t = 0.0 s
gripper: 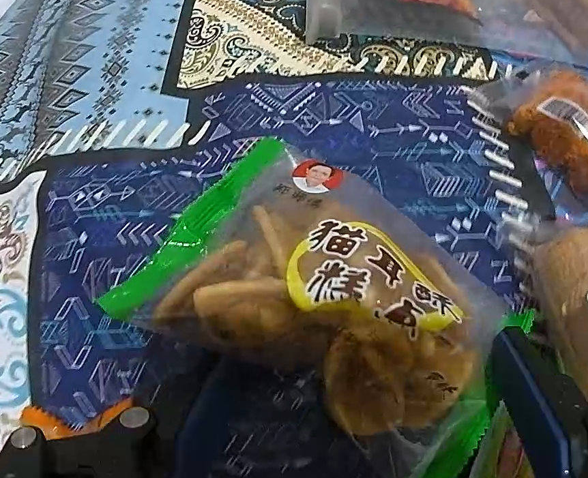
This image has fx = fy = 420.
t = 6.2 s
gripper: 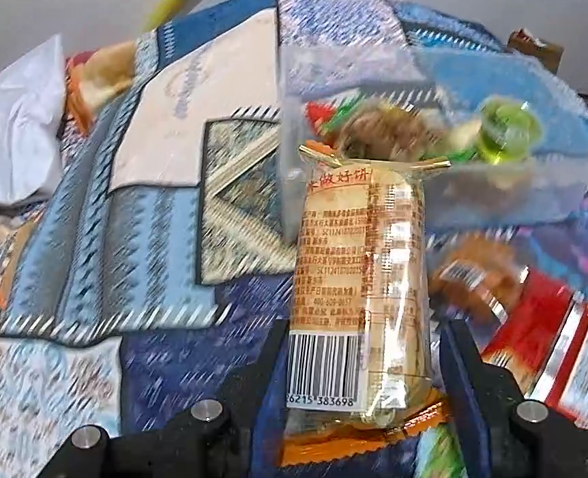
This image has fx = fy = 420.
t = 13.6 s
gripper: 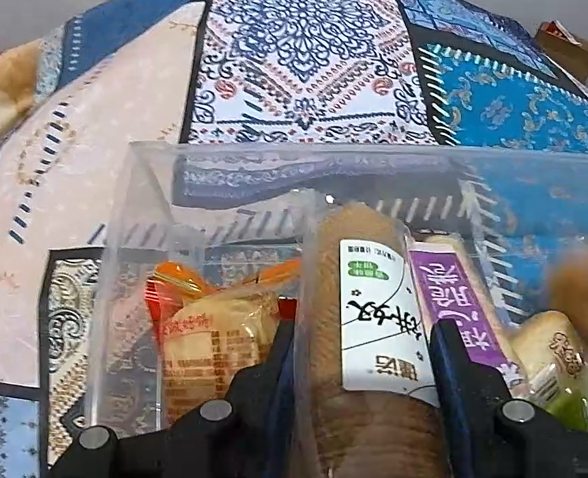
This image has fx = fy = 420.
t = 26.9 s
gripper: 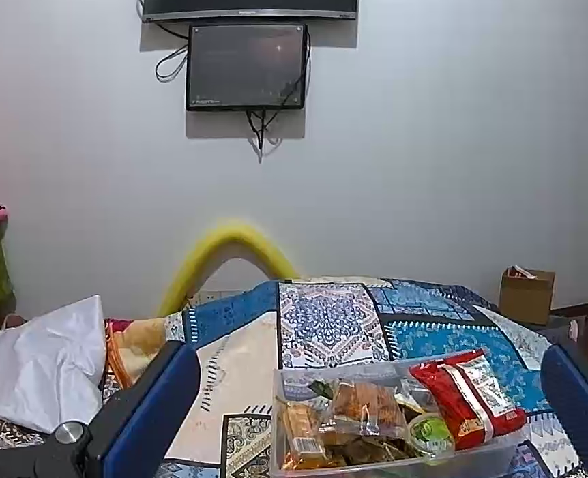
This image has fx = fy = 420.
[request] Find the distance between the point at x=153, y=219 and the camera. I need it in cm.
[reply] 148.7 centimetres
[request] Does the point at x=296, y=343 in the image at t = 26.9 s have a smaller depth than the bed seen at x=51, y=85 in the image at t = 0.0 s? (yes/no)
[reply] No
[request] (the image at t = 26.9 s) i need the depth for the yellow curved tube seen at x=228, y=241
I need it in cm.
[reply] 151.0 centimetres
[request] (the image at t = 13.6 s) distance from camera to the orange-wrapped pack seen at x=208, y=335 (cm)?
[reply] 12.1 centimetres
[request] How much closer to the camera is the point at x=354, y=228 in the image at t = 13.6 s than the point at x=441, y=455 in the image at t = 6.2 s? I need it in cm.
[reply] 5.7 centimetres
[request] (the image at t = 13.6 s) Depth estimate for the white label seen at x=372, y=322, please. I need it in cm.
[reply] 10.3 centimetres
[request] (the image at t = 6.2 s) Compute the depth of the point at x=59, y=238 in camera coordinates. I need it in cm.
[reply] 34.4 centimetres
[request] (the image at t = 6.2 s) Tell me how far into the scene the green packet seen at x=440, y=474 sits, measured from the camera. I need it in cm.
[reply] 17.9 centimetres
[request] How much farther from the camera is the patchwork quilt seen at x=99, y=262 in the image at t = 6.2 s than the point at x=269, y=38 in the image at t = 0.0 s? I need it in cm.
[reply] 12.0 centimetres
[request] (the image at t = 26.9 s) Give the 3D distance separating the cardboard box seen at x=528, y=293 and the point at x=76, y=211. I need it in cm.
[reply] 171.4 centimetres
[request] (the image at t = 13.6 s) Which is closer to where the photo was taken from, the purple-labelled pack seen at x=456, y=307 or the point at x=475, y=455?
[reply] The point at x=475, y=455
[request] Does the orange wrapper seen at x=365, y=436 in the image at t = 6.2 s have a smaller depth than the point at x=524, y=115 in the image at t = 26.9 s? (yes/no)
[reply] Yes
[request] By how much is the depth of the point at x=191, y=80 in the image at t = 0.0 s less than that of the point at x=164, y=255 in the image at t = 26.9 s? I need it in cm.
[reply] 134.0 centimetres
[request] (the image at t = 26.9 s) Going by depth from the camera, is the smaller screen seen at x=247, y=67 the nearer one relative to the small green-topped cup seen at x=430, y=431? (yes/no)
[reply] No
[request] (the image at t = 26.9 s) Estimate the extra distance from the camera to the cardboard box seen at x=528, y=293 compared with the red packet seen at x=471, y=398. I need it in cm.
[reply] 96.6 centimetres
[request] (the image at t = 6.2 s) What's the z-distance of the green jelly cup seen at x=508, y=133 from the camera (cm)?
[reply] 27.4 centimetres
